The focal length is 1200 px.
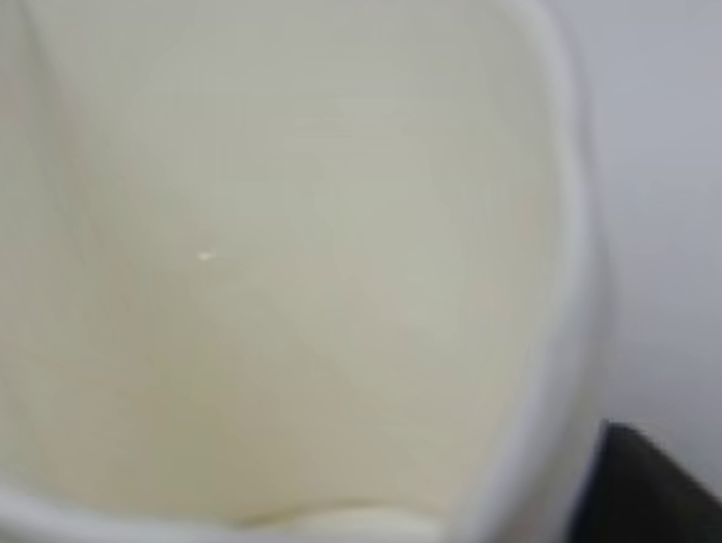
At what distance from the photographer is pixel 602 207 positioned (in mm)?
220

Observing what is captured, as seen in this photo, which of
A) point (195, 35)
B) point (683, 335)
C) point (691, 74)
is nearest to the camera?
point (195, 35)

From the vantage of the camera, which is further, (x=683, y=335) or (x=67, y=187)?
(x=683, y=335)

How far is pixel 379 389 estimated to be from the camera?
0.149 m

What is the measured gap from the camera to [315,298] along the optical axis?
5.54 inches

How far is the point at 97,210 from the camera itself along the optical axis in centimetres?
12.9

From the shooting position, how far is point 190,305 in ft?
0.461

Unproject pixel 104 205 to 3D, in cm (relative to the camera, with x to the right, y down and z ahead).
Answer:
(-2.8, -0.7, 13.0)

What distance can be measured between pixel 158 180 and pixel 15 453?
32 mm

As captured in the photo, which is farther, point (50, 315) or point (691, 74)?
point (691, 74)

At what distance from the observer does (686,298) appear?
20.0cm

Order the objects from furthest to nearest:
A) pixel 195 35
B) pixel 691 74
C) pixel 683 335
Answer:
1. pixel 691 74
2. pixel 683 335
3. pixel 195 35

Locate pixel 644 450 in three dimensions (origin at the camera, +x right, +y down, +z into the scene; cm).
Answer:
(2.6, 1.7, 11.5)

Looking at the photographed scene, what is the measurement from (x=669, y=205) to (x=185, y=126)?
0.118 m

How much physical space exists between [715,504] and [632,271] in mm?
106

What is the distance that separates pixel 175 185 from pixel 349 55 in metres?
0.024

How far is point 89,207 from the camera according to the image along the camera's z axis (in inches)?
5.08

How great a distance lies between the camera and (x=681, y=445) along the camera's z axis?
17.7 cm

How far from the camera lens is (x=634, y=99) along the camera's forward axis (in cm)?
24.5

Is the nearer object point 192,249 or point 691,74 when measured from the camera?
point 192,249

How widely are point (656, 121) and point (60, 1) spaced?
148 mm

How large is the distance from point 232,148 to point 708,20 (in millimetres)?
166

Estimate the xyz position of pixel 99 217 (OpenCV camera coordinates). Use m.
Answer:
(-0.029, -0.006, 0.130)
